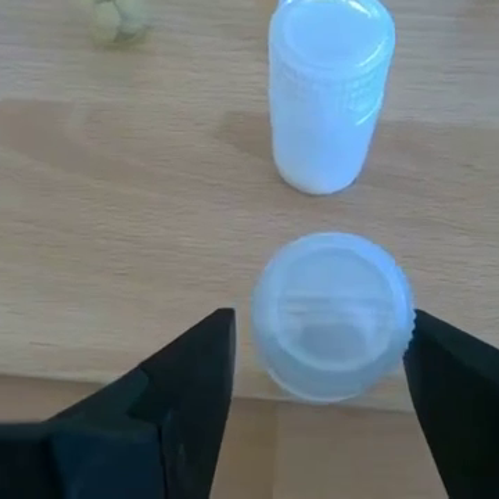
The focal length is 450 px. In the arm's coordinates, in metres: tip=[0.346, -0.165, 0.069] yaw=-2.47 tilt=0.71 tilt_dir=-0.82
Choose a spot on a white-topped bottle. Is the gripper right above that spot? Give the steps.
White-topped bottle: pixel (334, 319)
Spot straight below the gripper: (326, 320)
Error right in the image ≈ 0.001 m
Error up in the image ≈ -0.002 m
Image right, in the arm's axes = (cos(yaw), sin(yaw)) = (cos(-2.47), sin(-2.47)) = (-0.783, -0.622)
Image up, in the arm's axes = (-sin(yaw), cos(yaw)) = (0.622, -0.783)
Move = error right × image right + error up × image up = 0.001 × (-0.783, -0.622) + (-0.002) × (0.622, -0.783) = (-0.002, 0.001) m
Goal = tip + move = (0.346, -0.165) + (-0.002, 0.001) = (0.344, -0.164) m
Length of the move = √((-0.002)² + 0.001²) = 0.002 m
Lined up (within 0.02 m)? 0.002 < 0.02, so yes
